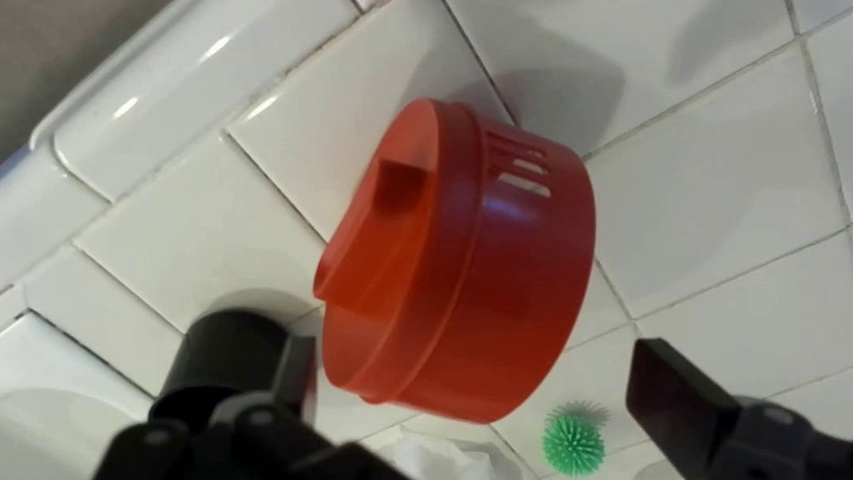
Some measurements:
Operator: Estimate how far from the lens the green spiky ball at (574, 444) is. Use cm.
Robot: approx. 37.4 cm
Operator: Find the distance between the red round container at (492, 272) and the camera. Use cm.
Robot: approx. 18.3 cm
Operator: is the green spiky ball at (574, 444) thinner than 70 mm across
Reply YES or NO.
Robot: YES
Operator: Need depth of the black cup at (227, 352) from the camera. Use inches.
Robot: approx. 12.5 in
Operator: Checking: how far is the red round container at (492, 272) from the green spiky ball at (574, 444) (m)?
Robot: approx. 0.237 m
